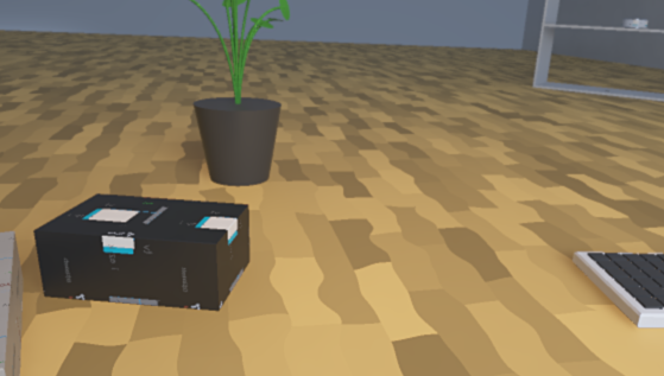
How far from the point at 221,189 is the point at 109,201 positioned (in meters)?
0.25

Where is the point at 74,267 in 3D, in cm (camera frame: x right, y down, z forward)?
(-21.5, 6.7, 46.4)

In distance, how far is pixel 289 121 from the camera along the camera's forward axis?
49.87 inches

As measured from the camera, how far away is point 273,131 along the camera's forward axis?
0.79m

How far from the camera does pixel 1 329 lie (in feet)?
1.12

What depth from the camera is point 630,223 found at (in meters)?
0.69

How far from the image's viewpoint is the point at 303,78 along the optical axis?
81.99 inches

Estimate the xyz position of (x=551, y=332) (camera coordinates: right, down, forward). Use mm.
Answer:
(183, 120, 439)

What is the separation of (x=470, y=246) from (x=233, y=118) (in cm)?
35.8

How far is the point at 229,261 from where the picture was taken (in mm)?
481

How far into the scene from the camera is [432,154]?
1.01 m

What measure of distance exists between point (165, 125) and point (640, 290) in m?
0.97

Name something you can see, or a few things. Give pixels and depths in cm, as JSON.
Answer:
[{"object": "box", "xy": [145, 252], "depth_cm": 45.1}]

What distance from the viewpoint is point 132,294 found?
1.526 feet
